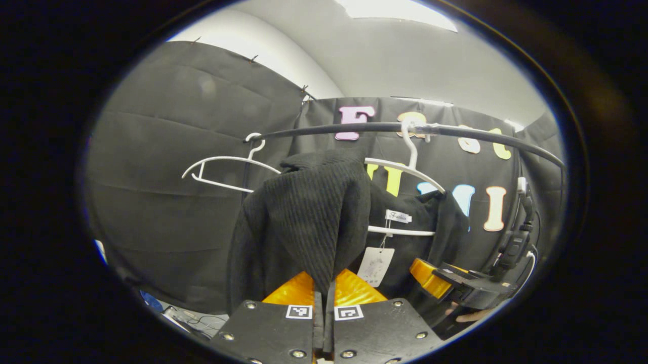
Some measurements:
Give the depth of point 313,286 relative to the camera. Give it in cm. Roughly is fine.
Depth: 9 centimetres.
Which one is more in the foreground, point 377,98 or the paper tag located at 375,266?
The paper tag located at 375,266 is nearer.
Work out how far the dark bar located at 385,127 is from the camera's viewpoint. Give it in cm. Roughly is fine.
I'd estimate 25 centimetres.
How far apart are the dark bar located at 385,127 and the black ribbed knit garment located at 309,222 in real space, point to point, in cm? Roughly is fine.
approx 22 centimetres
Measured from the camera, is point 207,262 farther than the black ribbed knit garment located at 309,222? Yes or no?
Yes.
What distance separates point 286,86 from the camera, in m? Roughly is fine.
Approximately 1.15 metres.
